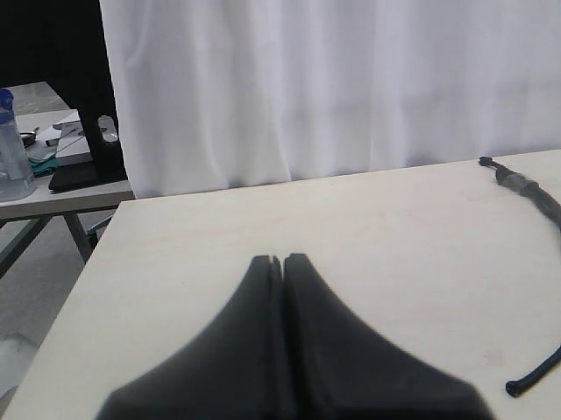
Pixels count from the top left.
what depth is the bottle at
Report lengths in millimeters. No need to be exact. 781 mm.
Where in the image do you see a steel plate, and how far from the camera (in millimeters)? This image doesn't seem to have a steel plate in it.
